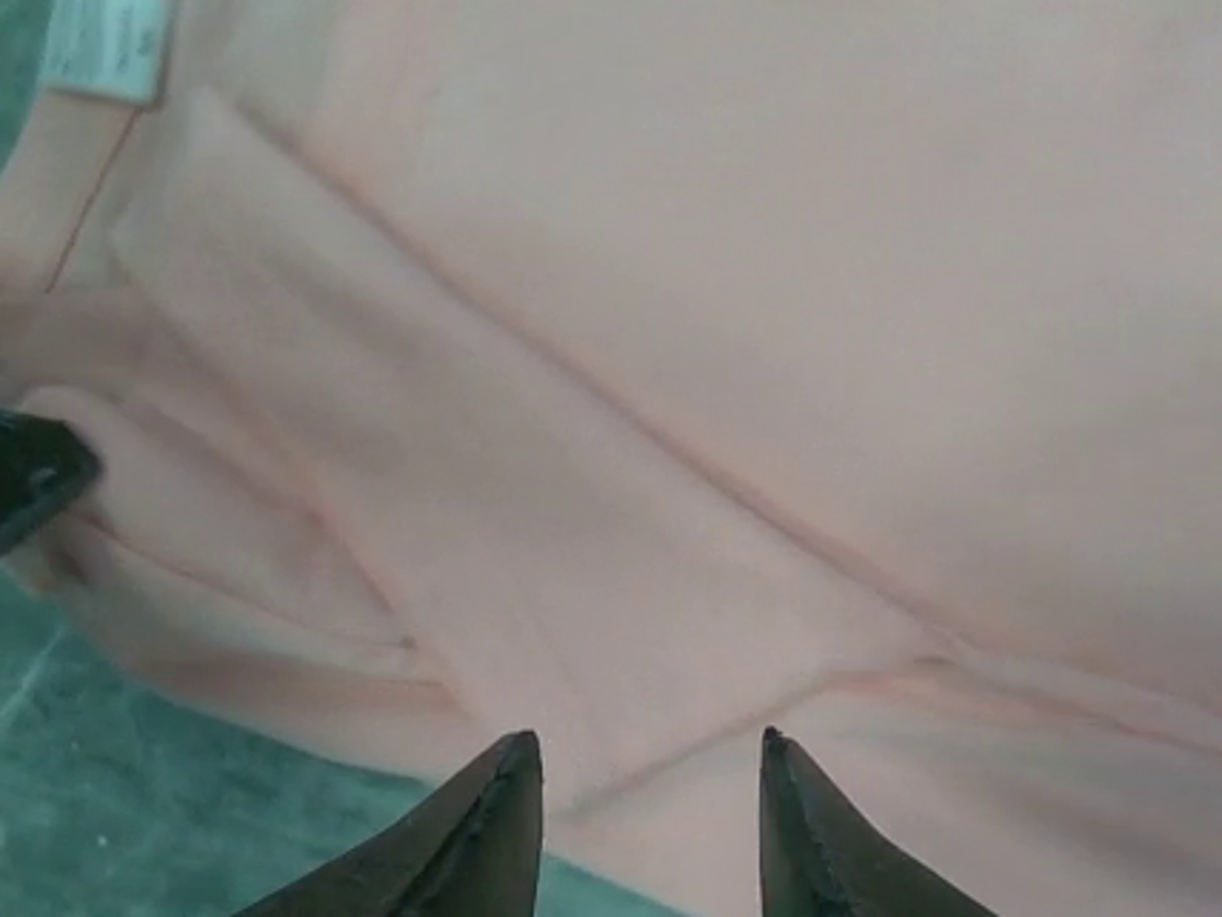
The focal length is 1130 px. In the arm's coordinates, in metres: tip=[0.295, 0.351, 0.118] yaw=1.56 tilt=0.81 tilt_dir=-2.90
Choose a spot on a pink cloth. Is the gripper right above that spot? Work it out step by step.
Pink cloth: pixel (1009, 372)
Spot straight below the gripper: (783, 665)
Offset right in the picture ~ 0.046 m
Offset up in the picture ~ 0.063 m
Picture right, in the arm's axes = (cos(yaw), sin(yaw)) = (cos(1.56), sin(1.56)) = (0.011, 1.000)
Picture up, in the arm's axes = (-sin(yaw), cos(yaw)) = (-1.000, 0.011)
Move = offset right * picture right + offset up * picture up = 0.046 * (0.011, 1.000) + 0.063 * (-1.000, 0.011) = (-0.062, 0.047) m
Goal = tip + move = (0.295, 0.351) + (-0.062, 0.047) = (0.233, 0.398) m
Distance to move = sqrt((-0.062)**2 + 0.047**2) = 0.078 m
Lined up (within 0.02 m)? 0.078 >= 0.02, so no
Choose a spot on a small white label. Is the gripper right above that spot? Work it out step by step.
Small white label: pixel (107, 29)
Spot straight below the gripper: (783, 665)
Offset right in the picture ~ -0.158 m
Offset up in the picture ~ 0.145 m
Picture right, in the arm's axes = (cos(yaw), sin(yaw)) = (cos(1.56), sin(1.56)) = (0.011, 1.000)
Picture up, in the arm's axes = (-sin(yaw), cos(yaw)) = (-1.000, 0.011)
Move = offset right * picture right + offset up * picture up = -0.158 * (0.011, 1.000) + 0.145 * (-1.000, 0.011) = (-0.147, -0.156) m
Goal = tip + move = (0.295, 0.351) + (-0.147, -0.156) = (0.148, 0.195) m
Distance to move = sqrt((-0.147)**2 + (-0.156)**2) = 0.214 m
Lined up (within 0.02 m)? 0.214 >= 0.02, so no
